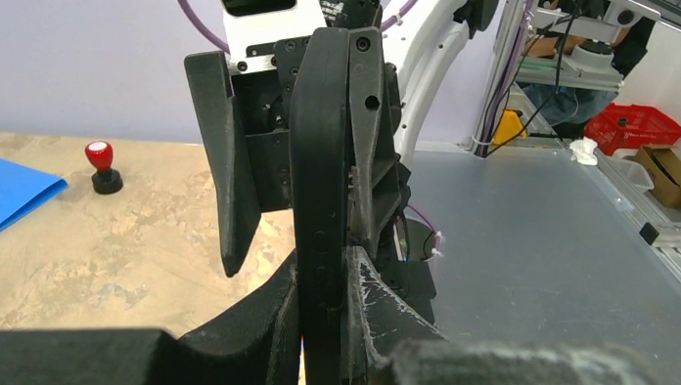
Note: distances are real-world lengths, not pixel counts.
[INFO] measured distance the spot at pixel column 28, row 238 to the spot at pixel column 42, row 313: 0.136m.
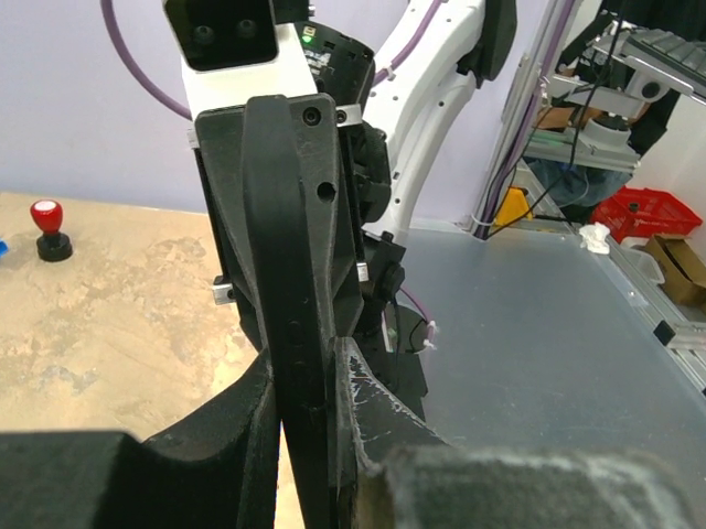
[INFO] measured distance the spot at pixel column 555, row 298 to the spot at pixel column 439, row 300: 0.204m.
